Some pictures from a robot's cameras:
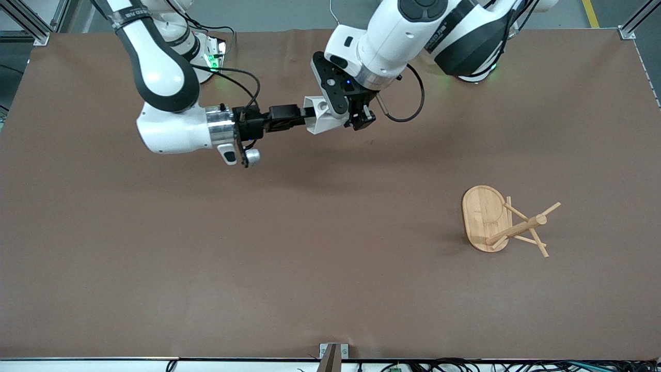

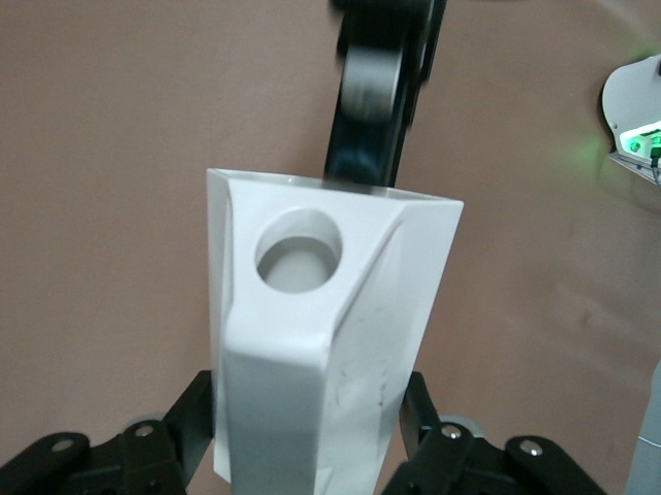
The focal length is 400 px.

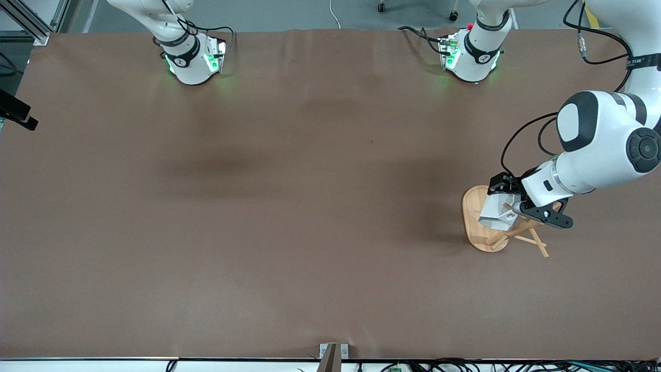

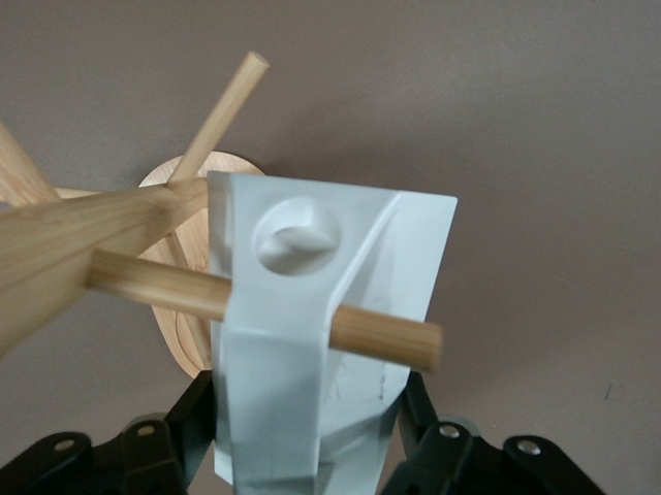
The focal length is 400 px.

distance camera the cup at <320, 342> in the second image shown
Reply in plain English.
Roughly 9.3 cm from the viewpoint.
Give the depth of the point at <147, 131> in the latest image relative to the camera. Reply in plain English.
Looks like 32.2 cm.
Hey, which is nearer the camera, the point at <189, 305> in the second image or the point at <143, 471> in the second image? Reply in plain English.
Pretty sure it's the point at <143, 471> in the second image.
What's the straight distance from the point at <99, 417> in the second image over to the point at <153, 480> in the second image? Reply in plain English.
48.5 cm
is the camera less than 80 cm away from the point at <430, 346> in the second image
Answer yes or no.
yes
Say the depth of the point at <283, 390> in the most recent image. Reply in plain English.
Depth: 9.7 cm.
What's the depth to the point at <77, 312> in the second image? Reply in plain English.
I'd estimate 47.8 cm.
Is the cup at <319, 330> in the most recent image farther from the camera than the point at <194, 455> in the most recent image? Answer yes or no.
no
